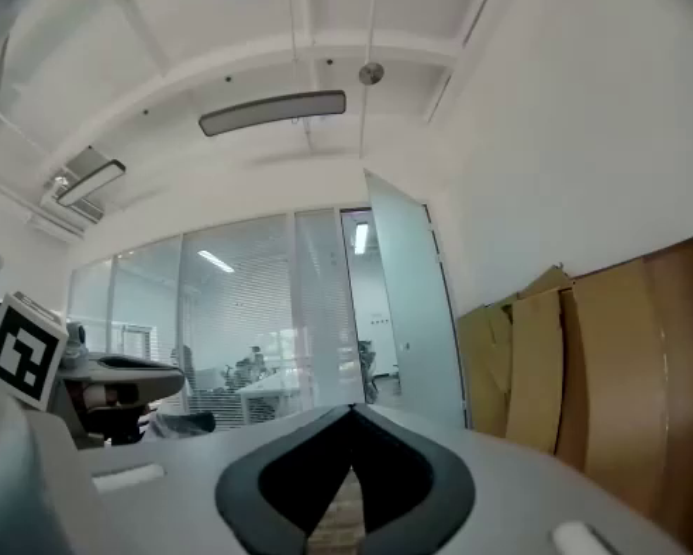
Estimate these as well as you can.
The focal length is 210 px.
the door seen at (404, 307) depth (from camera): 4 ft.
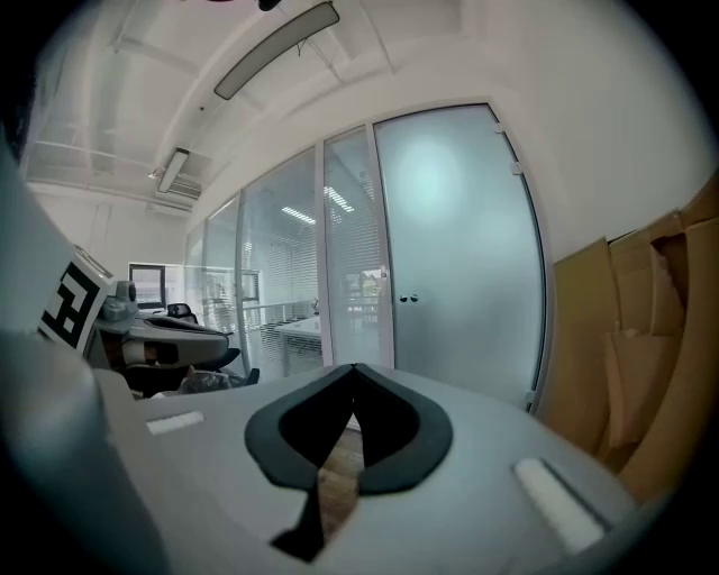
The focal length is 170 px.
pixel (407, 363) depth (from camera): 3 ft.
